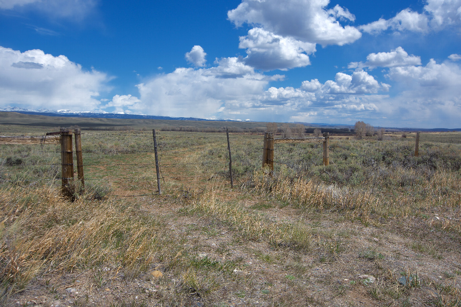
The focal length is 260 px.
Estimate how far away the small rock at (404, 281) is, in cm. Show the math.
Edges: (397, 279), (412, 279)
True span ~ 19.4 cm
Span in the image = 412 - 397 = 15 px
Distance = focal length * true span / span in the image = 260 * 19.4 / 15 = 336.3 cm
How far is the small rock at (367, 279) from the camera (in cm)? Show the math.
Edges: (359, 277), (375, 278)
True span ~ 21.4 cm
Span in the image = sqrt((375 - 359)**2 + (278 - 277)**2) = 16 px
Distance = focal length * true span / span in the image = 260 * 21.4 / 16 = 347.8 cm
